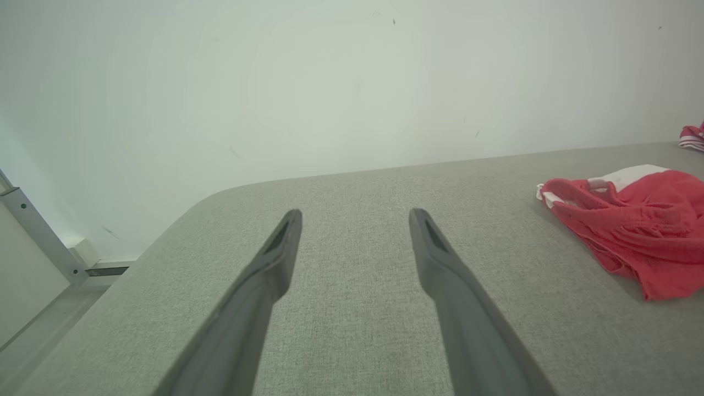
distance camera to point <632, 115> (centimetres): 60.4
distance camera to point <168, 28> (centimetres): 54.3
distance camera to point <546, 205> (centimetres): 31.5
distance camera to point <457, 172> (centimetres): 42.7
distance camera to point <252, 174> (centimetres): 69.1
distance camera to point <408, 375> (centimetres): 18.8
